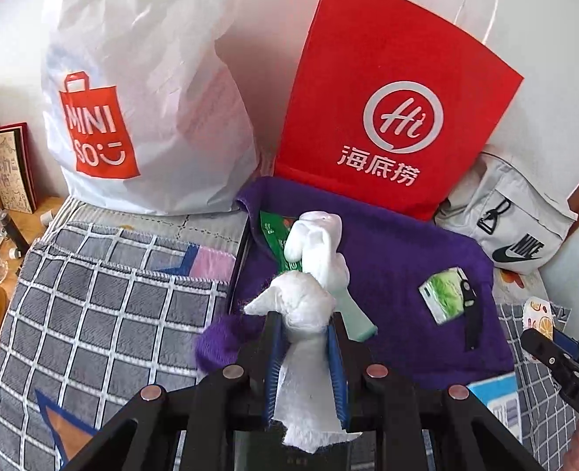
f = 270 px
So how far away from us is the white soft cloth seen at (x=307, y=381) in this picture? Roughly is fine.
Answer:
About 104 mm from the camera.
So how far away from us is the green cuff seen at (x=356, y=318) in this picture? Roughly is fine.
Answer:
About 243 mm from the camera.
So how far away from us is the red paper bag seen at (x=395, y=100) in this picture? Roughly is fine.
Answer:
About 224 mm from the camera.
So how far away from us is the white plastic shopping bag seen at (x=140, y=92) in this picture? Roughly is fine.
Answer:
About 145 mm from the camera.
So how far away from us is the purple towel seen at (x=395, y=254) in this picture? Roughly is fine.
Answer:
About 323 mm from the camera.
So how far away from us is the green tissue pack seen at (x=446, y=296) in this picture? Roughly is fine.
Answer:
About 276 mm from the camera.
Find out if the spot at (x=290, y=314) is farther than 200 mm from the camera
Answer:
Nope.
